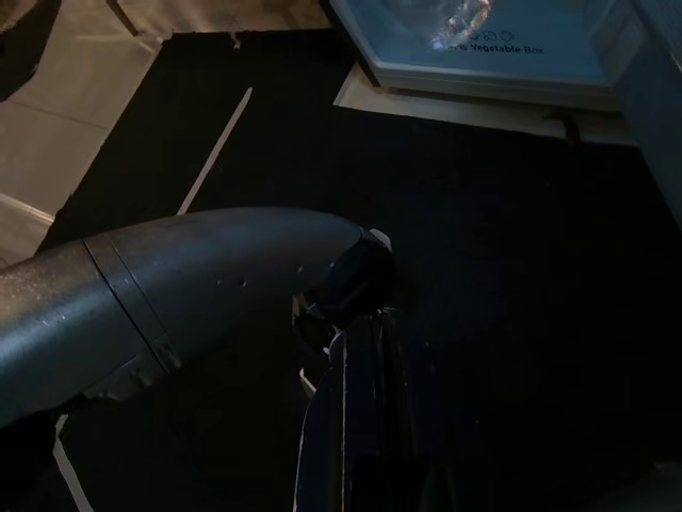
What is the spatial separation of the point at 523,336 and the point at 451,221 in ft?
0.635

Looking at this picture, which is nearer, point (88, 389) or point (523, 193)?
point (88, 389)

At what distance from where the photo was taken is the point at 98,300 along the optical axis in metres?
0.216

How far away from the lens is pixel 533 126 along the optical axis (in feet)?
2.031

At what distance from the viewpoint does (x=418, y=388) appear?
7.6 centimetres

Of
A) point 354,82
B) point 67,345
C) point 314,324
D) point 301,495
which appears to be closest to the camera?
point 301,495

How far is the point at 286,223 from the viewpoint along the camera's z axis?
11.72 inches

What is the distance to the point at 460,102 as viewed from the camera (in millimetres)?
700

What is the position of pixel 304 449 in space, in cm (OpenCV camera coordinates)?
(-0.6, 3.3, 7.1)

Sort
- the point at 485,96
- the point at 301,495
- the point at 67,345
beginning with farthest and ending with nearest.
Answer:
the point at 485,96
the point at 67,345
the point at 301,495

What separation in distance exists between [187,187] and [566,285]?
0.809m

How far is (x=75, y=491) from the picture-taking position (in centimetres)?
83.7

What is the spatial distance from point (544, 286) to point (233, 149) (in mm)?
702

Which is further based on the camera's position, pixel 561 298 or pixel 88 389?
pixel 561 298

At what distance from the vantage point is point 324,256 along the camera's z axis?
1.030ft

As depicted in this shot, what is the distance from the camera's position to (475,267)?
586 millimetres

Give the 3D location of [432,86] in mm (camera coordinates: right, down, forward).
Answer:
(150, -266, 705)

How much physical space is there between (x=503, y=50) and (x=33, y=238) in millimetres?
1381

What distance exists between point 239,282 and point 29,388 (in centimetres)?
11.5

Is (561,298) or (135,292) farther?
(561,298)

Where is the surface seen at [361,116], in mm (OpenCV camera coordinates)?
(39, -247, 802)

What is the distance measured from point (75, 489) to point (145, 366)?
2.740 feet

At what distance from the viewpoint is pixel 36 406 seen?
0.203 m
